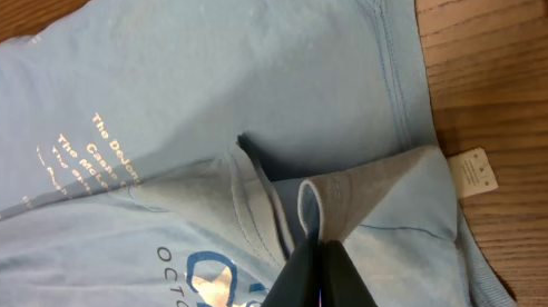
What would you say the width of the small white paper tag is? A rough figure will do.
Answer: 22 millimeters
